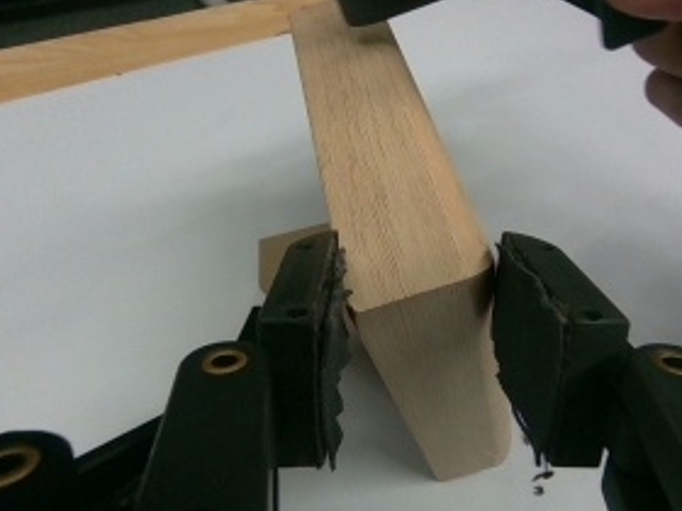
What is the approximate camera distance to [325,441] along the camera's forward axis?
82 millimetres

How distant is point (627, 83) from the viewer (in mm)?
407

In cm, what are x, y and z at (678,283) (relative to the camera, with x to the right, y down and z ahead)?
(17.6, 1.5, 26.5)

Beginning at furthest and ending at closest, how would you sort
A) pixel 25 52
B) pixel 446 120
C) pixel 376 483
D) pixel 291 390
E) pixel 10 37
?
pixel 10 37 > pixel 25 52 > pixel 446 120 > pixel 376 483 > pixel 291 390

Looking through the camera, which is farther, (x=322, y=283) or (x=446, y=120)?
(x=446, y=120)

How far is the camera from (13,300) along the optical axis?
0.720 ft

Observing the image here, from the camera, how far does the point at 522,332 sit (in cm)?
8.5

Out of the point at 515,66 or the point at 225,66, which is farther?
the point at 515,66

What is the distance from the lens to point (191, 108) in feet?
1.040

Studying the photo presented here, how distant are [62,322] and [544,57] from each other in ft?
1.284

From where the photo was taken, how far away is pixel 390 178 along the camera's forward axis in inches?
4.39

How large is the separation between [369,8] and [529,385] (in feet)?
0.340

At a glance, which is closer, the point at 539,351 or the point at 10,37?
the point at 539,351

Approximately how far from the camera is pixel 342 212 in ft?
0.354

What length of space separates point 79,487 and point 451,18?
0.466 m

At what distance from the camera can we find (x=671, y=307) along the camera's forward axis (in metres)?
0.252

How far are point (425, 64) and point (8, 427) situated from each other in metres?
0.333

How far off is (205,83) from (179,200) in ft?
0.349

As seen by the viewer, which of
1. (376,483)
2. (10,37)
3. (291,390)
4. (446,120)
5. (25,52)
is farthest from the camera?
(10,37)

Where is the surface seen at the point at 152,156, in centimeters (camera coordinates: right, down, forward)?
(-10.0, -5.2, 28.5)

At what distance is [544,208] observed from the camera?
292mm

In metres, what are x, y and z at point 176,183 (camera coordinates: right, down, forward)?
(-0.083, -0.037, 0.273)

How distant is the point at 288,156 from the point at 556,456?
24.2cm
